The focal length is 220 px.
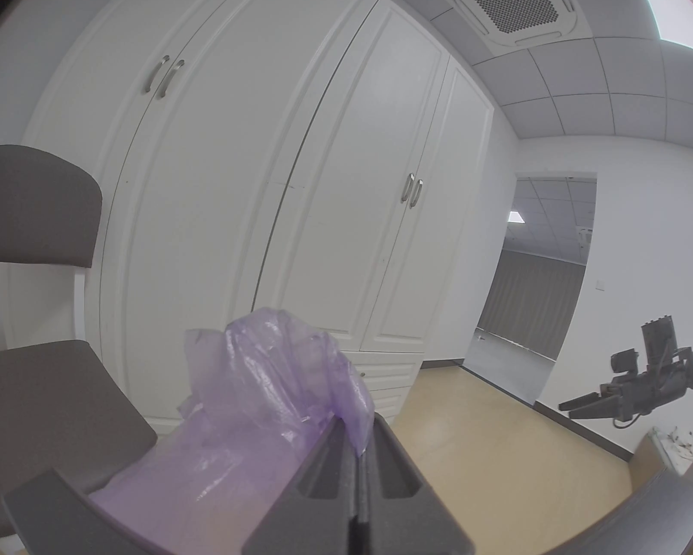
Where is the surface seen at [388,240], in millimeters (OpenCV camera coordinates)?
(142, -124, 742)

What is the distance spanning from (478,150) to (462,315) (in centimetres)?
165.7

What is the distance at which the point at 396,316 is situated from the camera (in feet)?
2.749

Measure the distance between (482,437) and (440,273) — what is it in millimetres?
1080

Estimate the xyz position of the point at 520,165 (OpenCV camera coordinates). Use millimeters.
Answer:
(2062, -1406, 2087)

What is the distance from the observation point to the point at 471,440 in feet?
3.192

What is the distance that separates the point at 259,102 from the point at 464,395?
7.084 feet

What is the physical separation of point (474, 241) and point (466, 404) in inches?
57.02

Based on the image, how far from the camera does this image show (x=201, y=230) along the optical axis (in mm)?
472

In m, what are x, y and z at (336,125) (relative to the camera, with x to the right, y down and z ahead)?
(-0.031, -0.430, 0.570)

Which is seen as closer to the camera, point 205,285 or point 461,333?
point 205,285

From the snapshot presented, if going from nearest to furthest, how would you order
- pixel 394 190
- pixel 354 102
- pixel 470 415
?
pixel 354 102, pixel 394 190, pixel 470 415

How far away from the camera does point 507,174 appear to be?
6.713ft

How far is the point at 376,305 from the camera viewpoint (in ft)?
2.553

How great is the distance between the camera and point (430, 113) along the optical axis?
70.8cm

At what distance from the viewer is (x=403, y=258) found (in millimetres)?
793

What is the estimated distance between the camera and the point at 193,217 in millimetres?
457

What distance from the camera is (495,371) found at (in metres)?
2.419

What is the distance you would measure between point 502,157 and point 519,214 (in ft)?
9.462

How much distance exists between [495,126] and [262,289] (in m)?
2.672

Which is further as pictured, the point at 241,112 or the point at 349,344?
the point at 349,344

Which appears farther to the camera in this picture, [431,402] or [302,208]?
[431,402]

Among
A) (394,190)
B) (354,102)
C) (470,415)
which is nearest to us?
(354,102)
